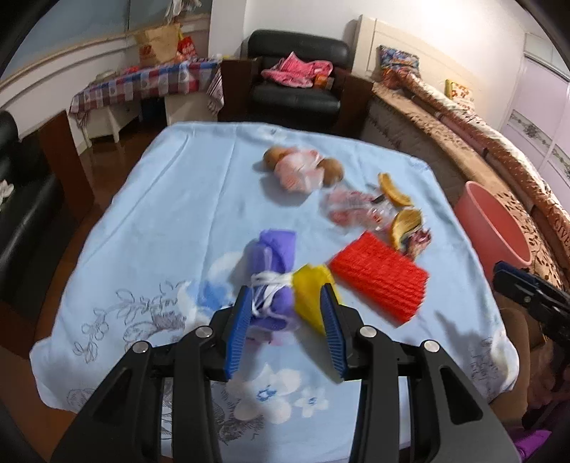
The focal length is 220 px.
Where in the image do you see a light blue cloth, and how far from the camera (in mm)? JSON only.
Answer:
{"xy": [143, 220], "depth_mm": 206}

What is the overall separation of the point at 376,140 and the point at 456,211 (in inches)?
37.47

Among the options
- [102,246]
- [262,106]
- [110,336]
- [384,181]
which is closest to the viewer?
[110,336]

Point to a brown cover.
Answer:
(483,140)

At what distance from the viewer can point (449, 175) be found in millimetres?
585

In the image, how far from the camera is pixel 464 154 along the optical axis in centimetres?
55.4

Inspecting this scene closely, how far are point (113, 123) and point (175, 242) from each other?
176.7 centimetres

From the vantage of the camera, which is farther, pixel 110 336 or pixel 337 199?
pixel 337 199

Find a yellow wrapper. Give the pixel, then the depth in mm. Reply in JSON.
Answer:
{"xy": [311, 292], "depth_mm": 158}

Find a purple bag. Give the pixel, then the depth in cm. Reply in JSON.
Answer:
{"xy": [274, 257], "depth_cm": 17.5}

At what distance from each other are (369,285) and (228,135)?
31.5cm

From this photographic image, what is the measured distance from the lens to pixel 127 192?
0.22 metres

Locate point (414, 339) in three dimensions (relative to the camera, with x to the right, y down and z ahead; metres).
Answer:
(0.120, 0.098, 0.161)

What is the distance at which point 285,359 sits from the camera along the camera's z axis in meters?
0.14

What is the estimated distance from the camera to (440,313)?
180 millimetres

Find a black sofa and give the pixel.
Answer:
(21, 199)

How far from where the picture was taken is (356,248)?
20.5 centimetres

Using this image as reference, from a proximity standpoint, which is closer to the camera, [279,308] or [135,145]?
[279,308]

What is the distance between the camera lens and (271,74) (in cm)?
114.9

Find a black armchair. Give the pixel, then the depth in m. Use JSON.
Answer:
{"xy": [295, 78], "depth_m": 1.162}

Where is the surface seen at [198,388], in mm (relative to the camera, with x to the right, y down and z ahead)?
(-25, 45, 49)

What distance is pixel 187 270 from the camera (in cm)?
18.1

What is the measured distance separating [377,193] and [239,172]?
0.651 feet
